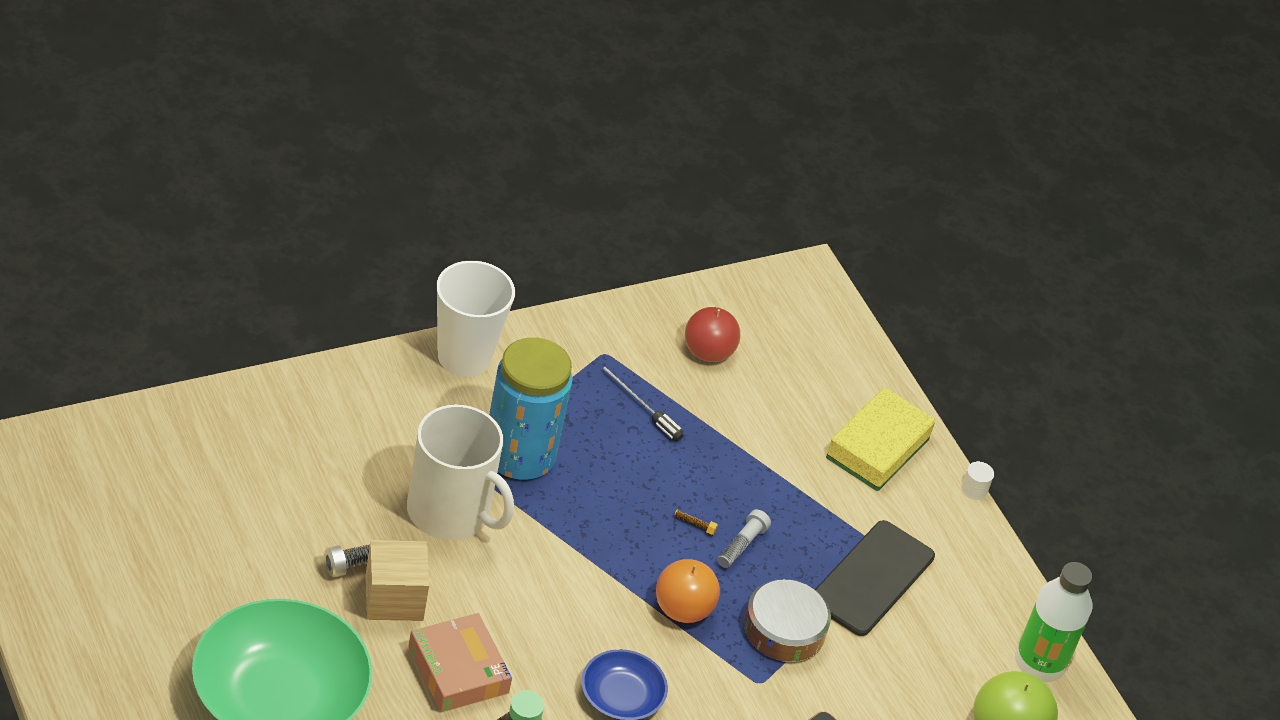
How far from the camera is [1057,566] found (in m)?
4.183

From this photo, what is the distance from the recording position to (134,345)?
419.4cm

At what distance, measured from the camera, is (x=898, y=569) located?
304.9cm

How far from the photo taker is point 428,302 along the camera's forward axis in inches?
171.04

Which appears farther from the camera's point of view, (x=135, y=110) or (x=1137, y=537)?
(x=135, y=110)

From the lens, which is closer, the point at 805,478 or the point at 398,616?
the point at 398,616

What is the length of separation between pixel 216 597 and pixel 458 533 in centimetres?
25.7

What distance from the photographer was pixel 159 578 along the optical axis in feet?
9.518

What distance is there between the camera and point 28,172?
439.8cm

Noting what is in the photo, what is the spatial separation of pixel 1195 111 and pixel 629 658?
234.2 centimetres

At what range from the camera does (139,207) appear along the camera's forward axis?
172.63 inches

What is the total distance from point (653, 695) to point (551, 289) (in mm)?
1582

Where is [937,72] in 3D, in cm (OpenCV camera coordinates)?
(49.6, -48.0, 489.4)

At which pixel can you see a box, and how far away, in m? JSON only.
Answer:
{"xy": [460, 662], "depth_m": 2.855}

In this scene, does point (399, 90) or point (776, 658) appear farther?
point (399, 90)

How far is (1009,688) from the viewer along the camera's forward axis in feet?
9.442

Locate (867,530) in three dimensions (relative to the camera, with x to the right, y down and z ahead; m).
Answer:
(0.240, 0.180, 3.091)

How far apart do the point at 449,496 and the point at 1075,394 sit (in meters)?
1.710

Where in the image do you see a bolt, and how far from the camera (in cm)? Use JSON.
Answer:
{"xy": [697, 522], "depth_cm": 305.0}
